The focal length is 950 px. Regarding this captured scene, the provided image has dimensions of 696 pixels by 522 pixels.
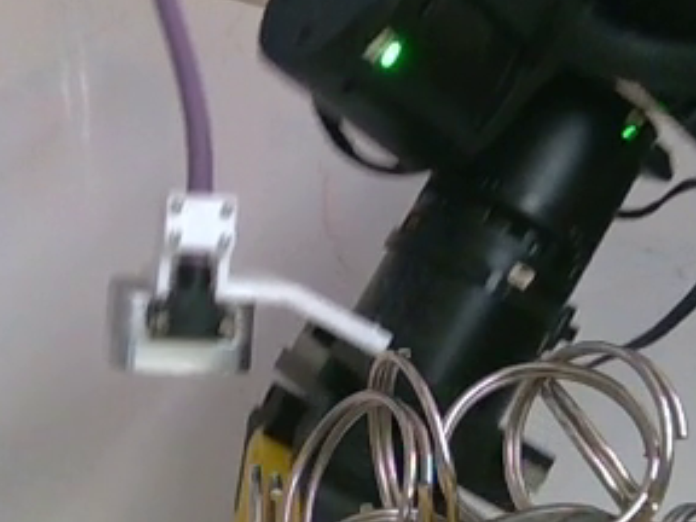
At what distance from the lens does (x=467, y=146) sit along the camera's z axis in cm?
26.7

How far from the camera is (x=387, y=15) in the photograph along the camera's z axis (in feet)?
0.785

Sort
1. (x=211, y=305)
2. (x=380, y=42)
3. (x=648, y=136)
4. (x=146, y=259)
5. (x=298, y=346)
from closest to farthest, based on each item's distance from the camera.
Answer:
1. (x=380, y=42)
2. (x=211, y=305)
3. (x=648, y=136)
4. (x=298, y=346)
5. (x=146, y=259)

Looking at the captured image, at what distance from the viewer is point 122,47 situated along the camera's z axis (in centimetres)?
76.2

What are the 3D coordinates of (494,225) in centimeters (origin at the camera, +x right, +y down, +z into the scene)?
(4.1, -1.0, 28.0)

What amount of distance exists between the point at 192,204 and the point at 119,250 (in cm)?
32.0

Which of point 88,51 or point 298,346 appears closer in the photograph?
point 298,346

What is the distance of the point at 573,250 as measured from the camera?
0.936 feet

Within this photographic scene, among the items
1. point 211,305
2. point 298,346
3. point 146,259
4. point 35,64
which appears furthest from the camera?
point 35,64

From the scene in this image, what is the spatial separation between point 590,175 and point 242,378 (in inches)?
10.09

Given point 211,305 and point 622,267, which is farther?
point 622,267

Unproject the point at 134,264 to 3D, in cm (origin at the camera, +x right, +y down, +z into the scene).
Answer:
(-12.6, 0.2, 54.7)

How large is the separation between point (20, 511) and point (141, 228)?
8.34 inches

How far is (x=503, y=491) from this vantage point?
0.861ft

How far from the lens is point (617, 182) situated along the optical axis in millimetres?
285

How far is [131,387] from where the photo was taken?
0.472m

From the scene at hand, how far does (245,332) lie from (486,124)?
88 mm

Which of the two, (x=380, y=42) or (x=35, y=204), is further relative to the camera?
(x=35, y=204)

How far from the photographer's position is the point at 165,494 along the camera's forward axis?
425 mm

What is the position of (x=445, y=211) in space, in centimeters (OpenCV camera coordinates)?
(2.8, -1.5, 28.9)

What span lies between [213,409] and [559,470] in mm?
167

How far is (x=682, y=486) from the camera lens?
1.510 ft

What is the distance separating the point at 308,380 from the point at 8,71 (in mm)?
523
